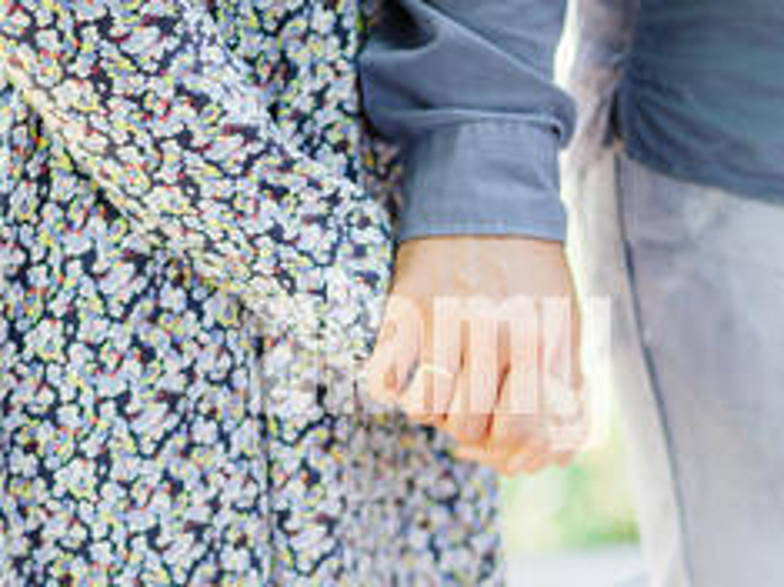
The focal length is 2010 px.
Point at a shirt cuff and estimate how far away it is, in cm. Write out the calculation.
Position in the image: (485, 181)
Edge pixels: (405, 188), (558, 178)
Size in the image = sqrt((558 - 405)^2 + (188 - 178)^2) = 153 px
Actual size ≈ 9.5 cm
Depth = focal length * actual size / size in the image = 2010 * 9.5 / 153 = 124.8 cm
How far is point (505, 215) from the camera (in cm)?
123.8
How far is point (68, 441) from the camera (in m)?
1.266
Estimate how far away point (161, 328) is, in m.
1.264
